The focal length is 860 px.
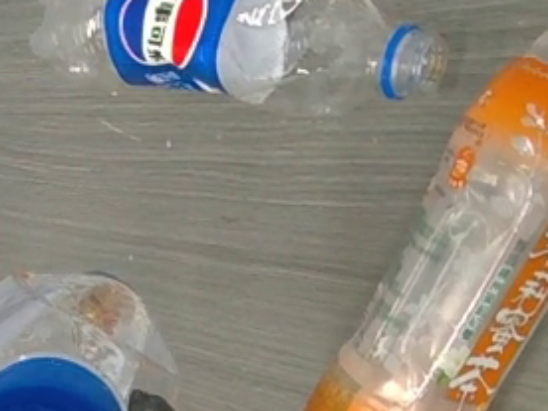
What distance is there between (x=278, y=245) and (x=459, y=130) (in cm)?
13.5

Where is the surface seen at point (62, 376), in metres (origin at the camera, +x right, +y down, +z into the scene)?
(-0.035, 0.029, 0.140)

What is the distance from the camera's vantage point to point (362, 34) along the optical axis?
0.394 m

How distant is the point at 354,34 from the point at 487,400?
16.1 centimetres

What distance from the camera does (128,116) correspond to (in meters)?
0.527

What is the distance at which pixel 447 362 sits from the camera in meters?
0.349

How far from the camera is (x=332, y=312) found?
444 millimetres

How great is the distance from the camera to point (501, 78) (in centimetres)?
34.5

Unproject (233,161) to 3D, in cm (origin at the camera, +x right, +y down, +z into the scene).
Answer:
(-2.4, -2.3, 48.1)

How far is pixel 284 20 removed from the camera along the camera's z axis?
40.2cm

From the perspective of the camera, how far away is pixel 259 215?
0.471m

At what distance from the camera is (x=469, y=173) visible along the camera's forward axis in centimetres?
34.5

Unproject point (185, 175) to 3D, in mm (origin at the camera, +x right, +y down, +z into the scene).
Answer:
(-52, -17, 500)

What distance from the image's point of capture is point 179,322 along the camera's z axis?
1.639 feet
